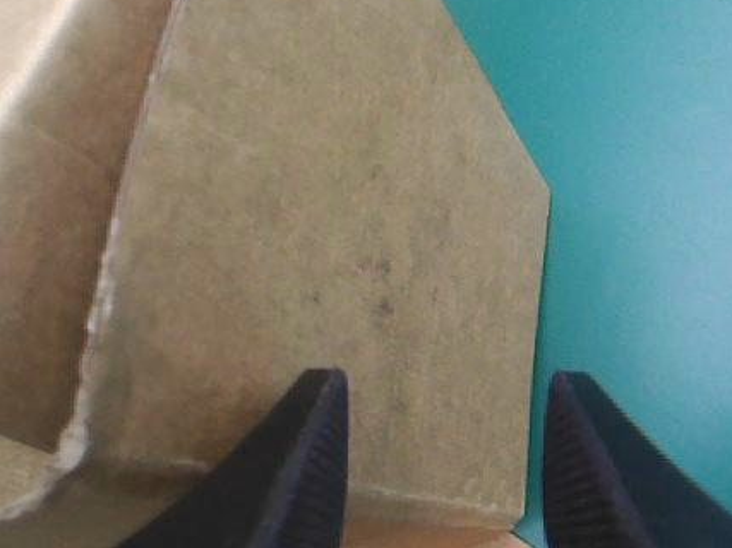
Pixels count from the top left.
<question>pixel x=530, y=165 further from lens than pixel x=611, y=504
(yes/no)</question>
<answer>yes</answer>
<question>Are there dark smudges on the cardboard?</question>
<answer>Yes, a few dark smudges.</answer>
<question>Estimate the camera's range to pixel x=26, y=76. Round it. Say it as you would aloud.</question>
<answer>nine centimetres</answer>
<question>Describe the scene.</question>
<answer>A close-up view shows brown cardboard with a creased, worn fold on the left and an angled corner on the right. A smooth teal surface lies beside it. Two dark, ridged gripper fingers reach in from the bottom edge.</answer>
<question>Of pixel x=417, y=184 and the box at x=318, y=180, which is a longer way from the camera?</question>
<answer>pixel x=417, y=184</answer>
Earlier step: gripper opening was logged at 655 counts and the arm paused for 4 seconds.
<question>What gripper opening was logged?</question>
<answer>655 counts</answer>
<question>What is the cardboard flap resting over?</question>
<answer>The cardboard flap is over a teal surface.</answer>
